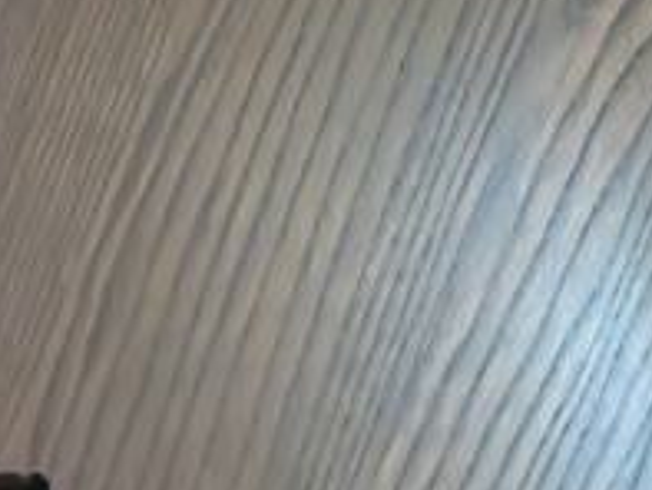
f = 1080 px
Camera-to-surface at (332,299) range, in centimetres?
Answer:
About 35cm
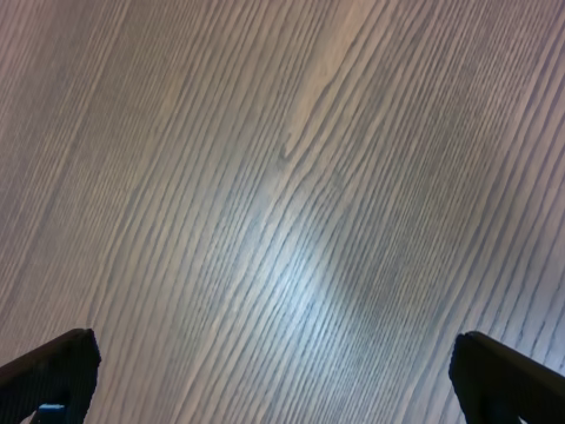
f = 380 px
Camera-to-surface at (72,389) range, in centimetres?
Answer:
About 8cm
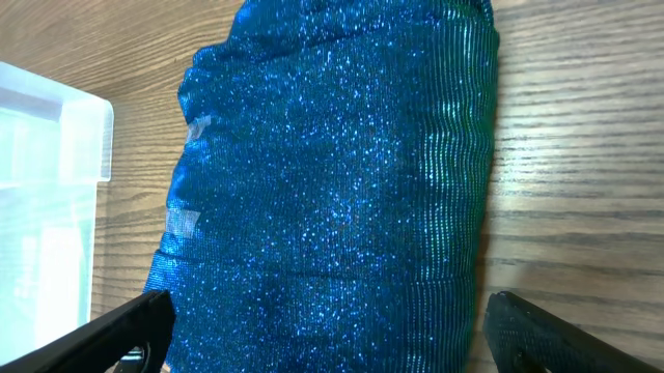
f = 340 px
Camera-to-surface at (62,31) range, in centimetres?
Answer:
About 35cm
